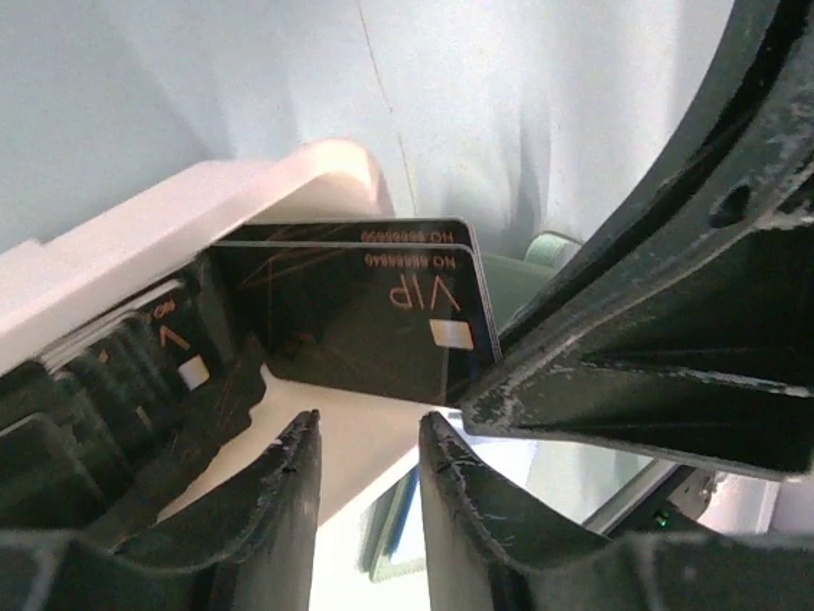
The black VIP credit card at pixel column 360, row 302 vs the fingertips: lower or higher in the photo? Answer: In the photo, the black VIP credit card at pixel column 360, row 302 appears higher than the fingertips.
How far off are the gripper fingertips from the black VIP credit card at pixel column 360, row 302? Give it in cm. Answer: It measures 3.5 cm.
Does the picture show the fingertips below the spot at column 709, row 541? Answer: No.
